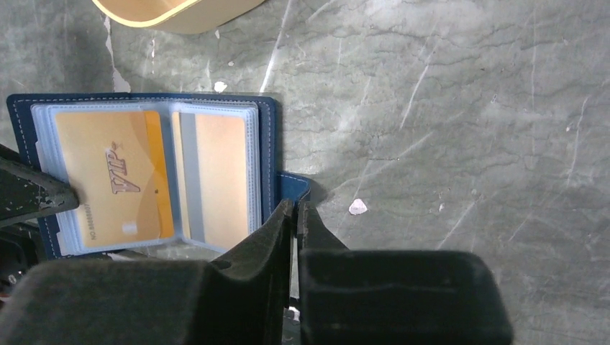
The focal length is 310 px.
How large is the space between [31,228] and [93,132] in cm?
19.1

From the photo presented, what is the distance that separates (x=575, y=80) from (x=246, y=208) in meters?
0.171

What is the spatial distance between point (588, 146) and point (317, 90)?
124mm

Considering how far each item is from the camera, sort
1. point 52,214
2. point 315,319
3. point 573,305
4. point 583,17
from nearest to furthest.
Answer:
point 315,319, point 583,17, point 573,305, point 52,214

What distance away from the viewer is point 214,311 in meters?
0.038

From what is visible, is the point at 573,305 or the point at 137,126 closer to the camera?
the point at 573,305

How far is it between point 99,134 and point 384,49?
0.541 feet

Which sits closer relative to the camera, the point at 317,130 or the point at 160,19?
the point at 160,19

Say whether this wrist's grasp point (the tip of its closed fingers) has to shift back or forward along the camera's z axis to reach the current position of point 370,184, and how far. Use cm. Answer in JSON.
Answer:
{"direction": "forward", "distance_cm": 2.0}

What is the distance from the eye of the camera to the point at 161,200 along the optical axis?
0.669 ft

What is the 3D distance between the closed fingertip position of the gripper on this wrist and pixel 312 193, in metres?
0.034

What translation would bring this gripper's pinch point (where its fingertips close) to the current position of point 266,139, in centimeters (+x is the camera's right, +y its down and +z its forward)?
(-1.9, -3.6, 2.7)

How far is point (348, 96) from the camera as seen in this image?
16.1 cm

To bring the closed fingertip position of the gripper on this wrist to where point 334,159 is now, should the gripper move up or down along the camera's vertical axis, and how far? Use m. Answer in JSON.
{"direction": "up", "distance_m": 0.025}

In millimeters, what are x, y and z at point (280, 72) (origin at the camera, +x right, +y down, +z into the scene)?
(-17, -54, 169)

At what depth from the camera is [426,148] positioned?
15.4cm

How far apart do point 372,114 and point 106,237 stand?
0.592 ft

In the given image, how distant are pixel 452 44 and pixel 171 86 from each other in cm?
16.2

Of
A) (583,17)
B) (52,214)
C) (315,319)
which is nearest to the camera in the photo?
(315,319)

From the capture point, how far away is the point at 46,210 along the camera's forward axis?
0.177m

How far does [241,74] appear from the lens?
178 millimetres

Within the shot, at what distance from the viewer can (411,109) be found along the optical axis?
152 mm

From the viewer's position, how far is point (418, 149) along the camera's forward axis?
6.14 inches

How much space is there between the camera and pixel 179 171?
19.8 cm

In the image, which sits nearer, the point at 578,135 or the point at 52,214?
the point at 578,135

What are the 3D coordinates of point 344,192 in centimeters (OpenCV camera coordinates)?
(1.9, 1.2, 17.6)

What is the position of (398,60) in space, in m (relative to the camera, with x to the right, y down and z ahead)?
(0.042, -0.052, 0.148)
